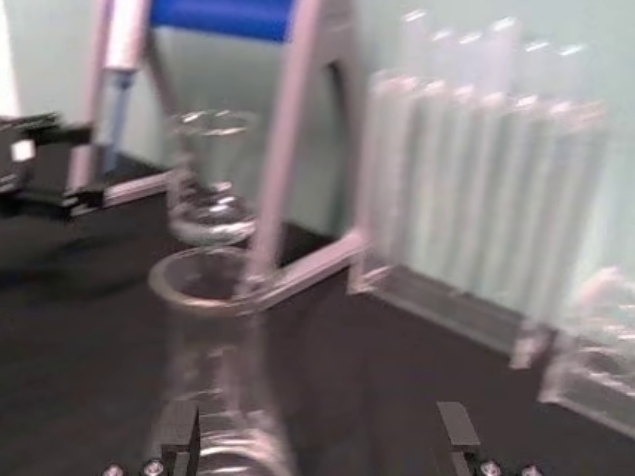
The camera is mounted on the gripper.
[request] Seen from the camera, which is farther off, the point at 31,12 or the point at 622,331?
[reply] The point at 31,12
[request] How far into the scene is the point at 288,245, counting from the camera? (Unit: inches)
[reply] Around 23 inches
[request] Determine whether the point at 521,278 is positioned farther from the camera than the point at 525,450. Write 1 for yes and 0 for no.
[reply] 1
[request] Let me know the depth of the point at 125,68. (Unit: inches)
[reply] Around 21 inches
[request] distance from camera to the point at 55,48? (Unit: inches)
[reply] Around 35 inches
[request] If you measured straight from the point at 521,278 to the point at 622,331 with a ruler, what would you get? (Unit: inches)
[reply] Around 3 inches
